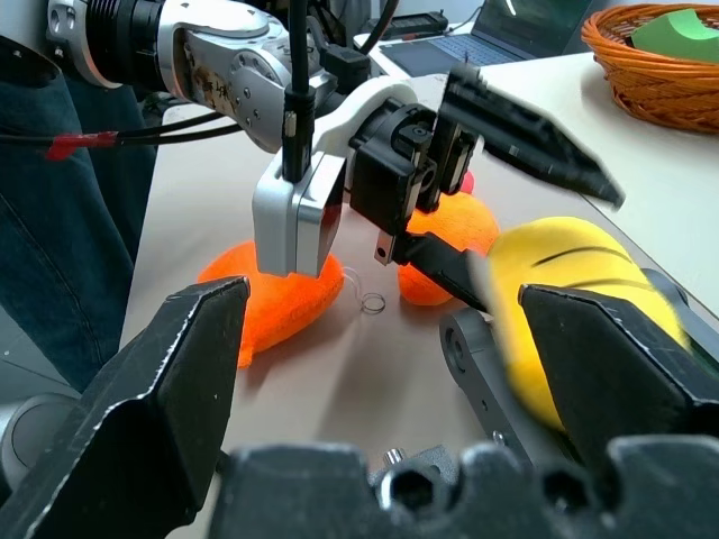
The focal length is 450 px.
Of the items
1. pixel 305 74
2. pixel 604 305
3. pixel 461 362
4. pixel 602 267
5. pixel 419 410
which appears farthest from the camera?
pixel 419 410

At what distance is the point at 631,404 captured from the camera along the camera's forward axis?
0.067 m

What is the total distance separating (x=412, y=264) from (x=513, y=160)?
79 mm

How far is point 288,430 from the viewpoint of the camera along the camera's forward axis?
23.5cm

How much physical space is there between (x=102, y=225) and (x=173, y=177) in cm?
24.9

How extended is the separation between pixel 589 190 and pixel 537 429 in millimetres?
89

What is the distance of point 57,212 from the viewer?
0.566m

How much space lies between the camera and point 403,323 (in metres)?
0.286

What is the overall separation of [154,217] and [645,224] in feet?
1.363

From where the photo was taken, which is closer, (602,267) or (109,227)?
(602,267)

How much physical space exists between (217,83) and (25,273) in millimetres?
519

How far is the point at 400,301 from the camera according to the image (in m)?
0.300

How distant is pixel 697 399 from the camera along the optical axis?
0.058 metres

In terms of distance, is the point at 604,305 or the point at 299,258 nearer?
the point at 604,305

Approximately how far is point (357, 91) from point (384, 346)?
14.8cm

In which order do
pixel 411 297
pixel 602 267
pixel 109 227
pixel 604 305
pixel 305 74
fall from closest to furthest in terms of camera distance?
pixel 604 305 → pixel 305 74 → pixel 602 267 → pixel 411 297 → pixel 109 227

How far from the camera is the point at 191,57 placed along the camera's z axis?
24.0cm

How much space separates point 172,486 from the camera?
66 millimetres

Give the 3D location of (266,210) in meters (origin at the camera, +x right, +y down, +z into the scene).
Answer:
(-0.031, -0.019, 0.161)

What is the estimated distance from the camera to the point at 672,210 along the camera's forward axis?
375 mm

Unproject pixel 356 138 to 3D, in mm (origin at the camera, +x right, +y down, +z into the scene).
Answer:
(2, -54, 191)

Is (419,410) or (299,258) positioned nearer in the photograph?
(299,258)

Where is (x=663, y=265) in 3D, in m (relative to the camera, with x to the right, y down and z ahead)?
(0.228, 0.001, 0.324)
